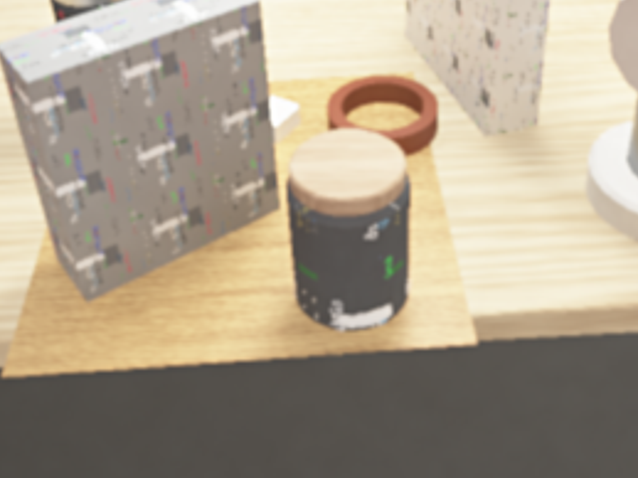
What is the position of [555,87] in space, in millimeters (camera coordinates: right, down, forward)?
(230, -147, 891)

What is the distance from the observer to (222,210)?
739 millimetres

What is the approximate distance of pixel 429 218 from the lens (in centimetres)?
76.1

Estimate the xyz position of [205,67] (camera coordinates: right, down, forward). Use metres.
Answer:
(-0.080, -0.121, 0.651)

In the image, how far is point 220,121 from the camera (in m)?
0.686

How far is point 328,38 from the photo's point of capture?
98.2 centimetres

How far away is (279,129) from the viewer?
2.754ft

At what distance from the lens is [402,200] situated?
617 millimetres

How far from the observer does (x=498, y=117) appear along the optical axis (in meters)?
0.826

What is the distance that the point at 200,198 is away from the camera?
718mm

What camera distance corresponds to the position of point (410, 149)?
817mm

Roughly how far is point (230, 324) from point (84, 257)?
11.6 cm

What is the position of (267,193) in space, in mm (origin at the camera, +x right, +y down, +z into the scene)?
(-42, -38, 757)
